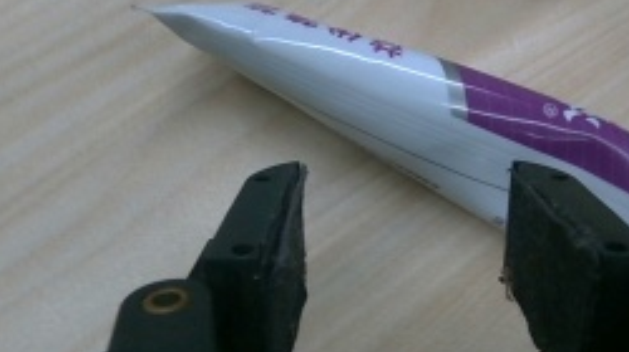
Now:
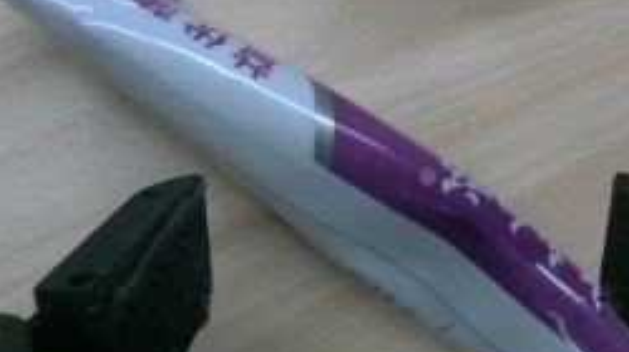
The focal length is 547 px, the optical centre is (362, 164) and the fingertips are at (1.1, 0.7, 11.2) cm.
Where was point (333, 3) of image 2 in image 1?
[422, 14]
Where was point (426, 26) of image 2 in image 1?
[505, 15]
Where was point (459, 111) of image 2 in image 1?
[552, 78]
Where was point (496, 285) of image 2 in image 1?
out of view
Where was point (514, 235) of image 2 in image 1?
out of view
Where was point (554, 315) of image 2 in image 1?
out of view
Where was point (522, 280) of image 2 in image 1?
out of view
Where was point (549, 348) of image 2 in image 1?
out of view
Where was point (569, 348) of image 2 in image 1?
out of view
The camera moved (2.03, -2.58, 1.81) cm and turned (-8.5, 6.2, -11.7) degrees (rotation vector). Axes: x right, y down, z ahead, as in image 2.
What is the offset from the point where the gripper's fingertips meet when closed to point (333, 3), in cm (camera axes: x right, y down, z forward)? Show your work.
Same point in image 1: (422, 14)
Lens distortion: small
Without the rotation = (422, 14) rotated by (8.5, -6.2, 11.7) degrees = (403, -65)
Parallax in x = 403 - 333 = 70 px
Pixels from centre = 403 - 362 = 41 px
Depth = (focal length · move right - pixels from centre · move ahead) / parallax = (547 · 2.03 - 41 · 1.81) / 70 = (1110.41 - 74.21) / 70 = 1036.2 / 70 = 14.8 cm
Right of the camera = (x - centre x) · depth / focal length = (333 - 362) · 14.8 / 547 = -0.8 cm
Down from the camera = (y - centre y) · depth / focal length = (3 - 164) · 14.8 / 547 = -4.4 cm
From the fingertips = (right, down, depth) - fingertips = (-0.8, -4.4, 14.8) - (1.1, 0.7, 11.2) = (-1.9, -5.1, 3.6) cm
Would closing now pinch that exact spot? no
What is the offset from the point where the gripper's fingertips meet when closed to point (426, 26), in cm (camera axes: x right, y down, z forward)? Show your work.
Same point in image 1: (505, 15)
Lens distortion: small
Without the rotation = (505, 15) rotated by (8.5, -6.2, 11.7) degrees = (485, -43)
Parallax in y = -43 - 26 = -69 px
Pixels from centre = -43 - 164 = -207 px
Depth = (focal length · move down - pixels from centre · move ahead) / parallax = (547 · (-2.58) - (-207) · 1.81) / (-69) = (-1411.26 - (-374.67)) / (-69) = -1036.59 / (-69) = 15.0 cm
Right of the camera = (x - centre x) · depth / focal length = (426 - 362) · 15.0 / 547 = 1.8 cm
Down from the camera = (y - centre y) · depth / focal length = (26 - 164) · 15.0 / 547 = -3.8 cm
From the fingertips = (right, down, depth) - fingertips = (1.8, -3.8, 15.0) - (1.1, 0.7, 11.2) = (0.7, -4.5, 3.8) cm
Would closing now pinch that exact spot? no
